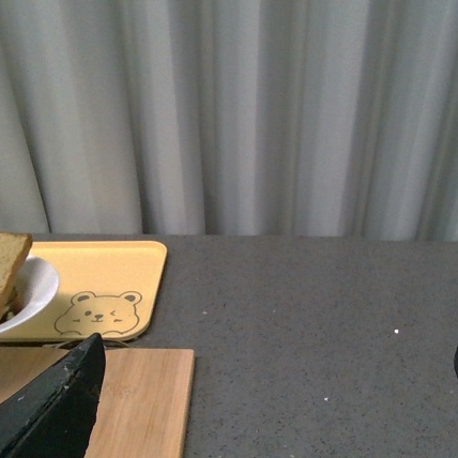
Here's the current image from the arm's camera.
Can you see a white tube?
no
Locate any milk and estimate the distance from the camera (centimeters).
not in frame
